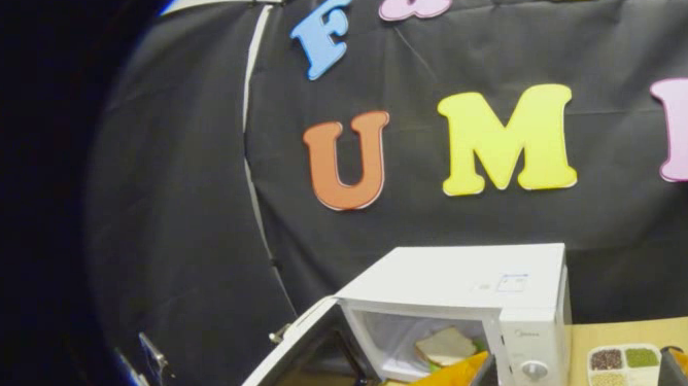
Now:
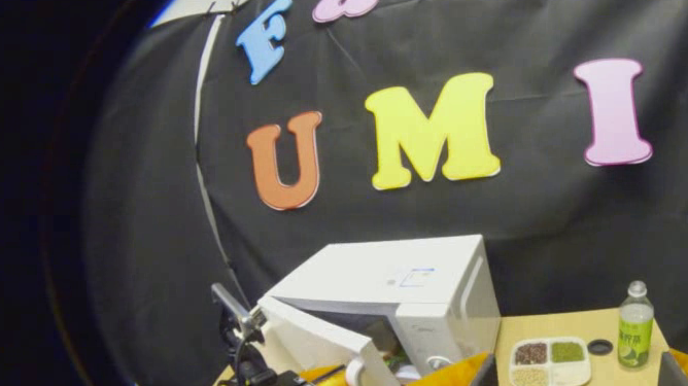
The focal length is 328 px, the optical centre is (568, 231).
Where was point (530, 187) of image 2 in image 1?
[606, 200]
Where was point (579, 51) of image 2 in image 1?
[654, 69]
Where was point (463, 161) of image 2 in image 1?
[540, 171]
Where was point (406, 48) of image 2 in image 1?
[481, 54]
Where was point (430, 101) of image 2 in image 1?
[506, 109]
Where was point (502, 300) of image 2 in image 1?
[574, 308]
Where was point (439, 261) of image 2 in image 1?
[531, 268]
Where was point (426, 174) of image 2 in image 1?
[501, 182]
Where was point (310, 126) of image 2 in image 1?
[376, 126]
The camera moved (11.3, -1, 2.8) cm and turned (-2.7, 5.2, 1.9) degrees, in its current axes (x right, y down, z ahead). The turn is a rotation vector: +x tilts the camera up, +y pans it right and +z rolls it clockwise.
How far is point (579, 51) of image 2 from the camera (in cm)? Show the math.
In image 1: (654, 69)
Lens distortion: too large to triangulate
Depth ~ 69.7 cm
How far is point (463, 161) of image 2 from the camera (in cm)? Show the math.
In image 1: (540, 171)
Lens distortion: too large to triangulate
Depth ~ 77.9 cm
